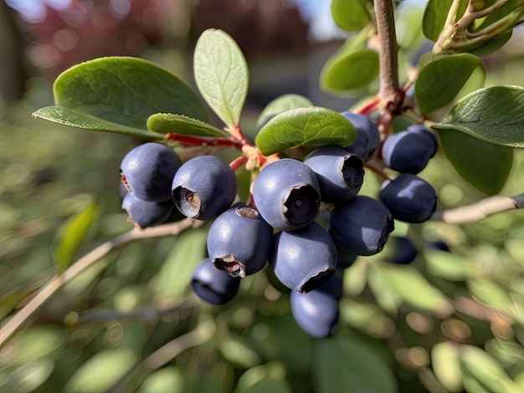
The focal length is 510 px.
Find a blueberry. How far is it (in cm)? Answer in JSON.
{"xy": [287, 194], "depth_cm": 8.6}
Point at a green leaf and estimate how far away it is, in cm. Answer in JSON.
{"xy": [125, 90], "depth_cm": 10.9}
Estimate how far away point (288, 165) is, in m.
0.090
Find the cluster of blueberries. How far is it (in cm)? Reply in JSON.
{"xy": [289, 212], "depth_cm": 9.0}
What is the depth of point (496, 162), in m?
0.111
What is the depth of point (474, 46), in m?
0.109
